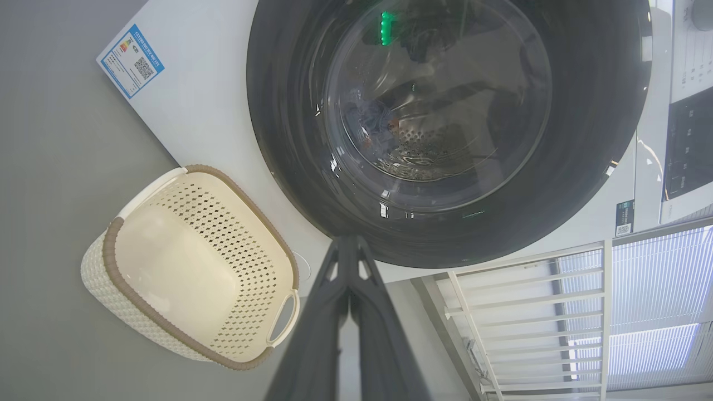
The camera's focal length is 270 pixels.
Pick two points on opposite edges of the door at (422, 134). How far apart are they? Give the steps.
True span: about 47.3 cm
Opposite edges: (255, 134), (633, 134)
Apparent span = 633 - 255 = 378 px
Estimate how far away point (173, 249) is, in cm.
47.4
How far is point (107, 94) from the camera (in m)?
0.450
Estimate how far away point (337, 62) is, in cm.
37.7
